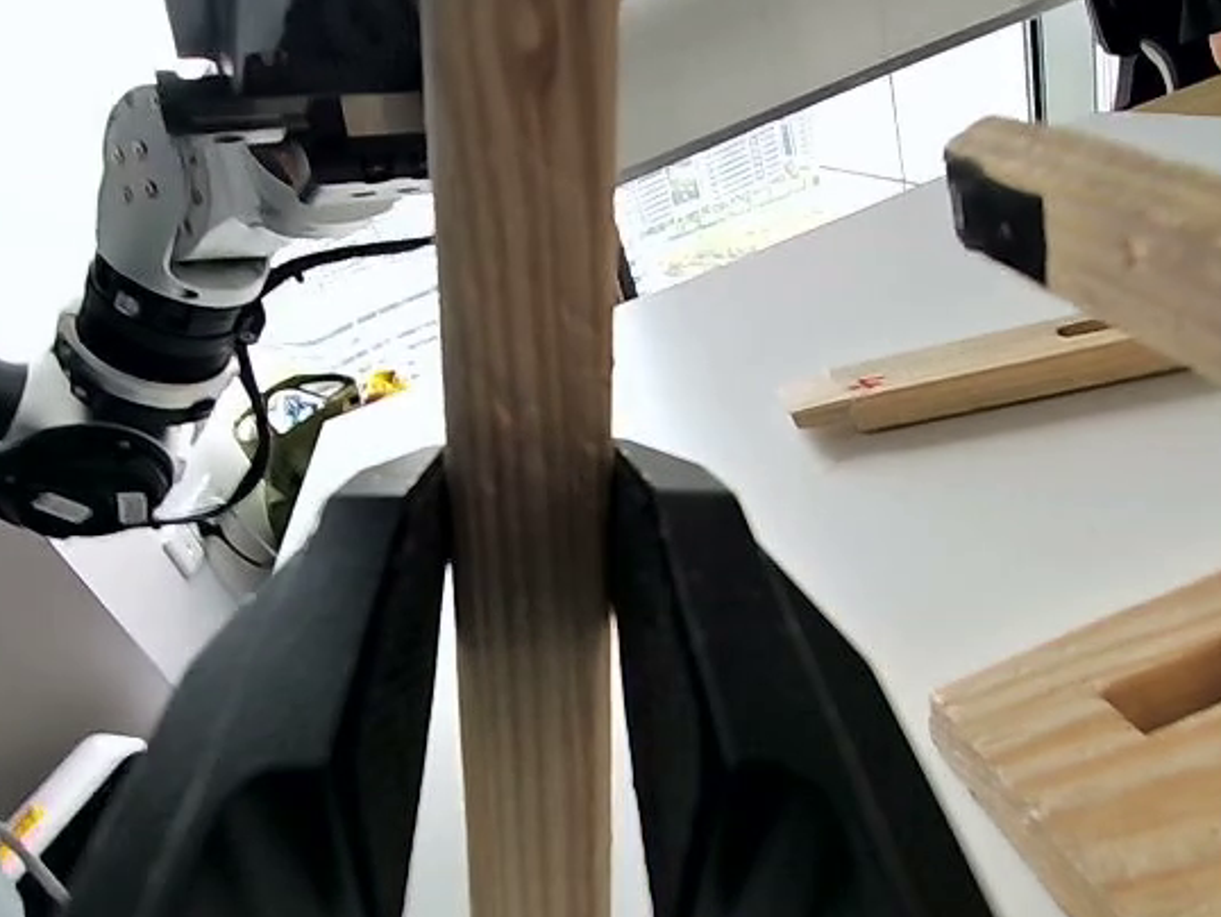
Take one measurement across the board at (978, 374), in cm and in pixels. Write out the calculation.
Real size: about 3.4 cm
Opposite edges: (971, 339), (985, 408)
Size in pixels = sqrt((985 - 971)^2 + (408 - 339)^2) = 70 px
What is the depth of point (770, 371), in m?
0.41
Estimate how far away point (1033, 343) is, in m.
0.30
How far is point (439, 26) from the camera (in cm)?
7.8
